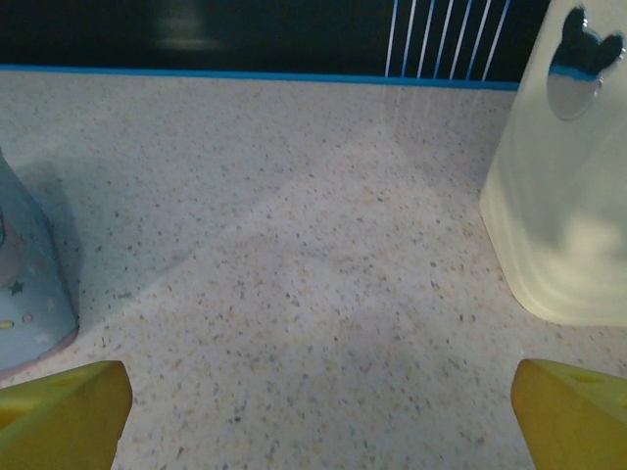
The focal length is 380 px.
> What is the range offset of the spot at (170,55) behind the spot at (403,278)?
0.209 m.
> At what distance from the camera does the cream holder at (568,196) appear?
0.180 m.
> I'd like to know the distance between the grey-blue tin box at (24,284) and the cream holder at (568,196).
0.260 m.
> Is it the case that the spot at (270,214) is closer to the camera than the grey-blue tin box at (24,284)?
No.
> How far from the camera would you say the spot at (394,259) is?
0.247 m.
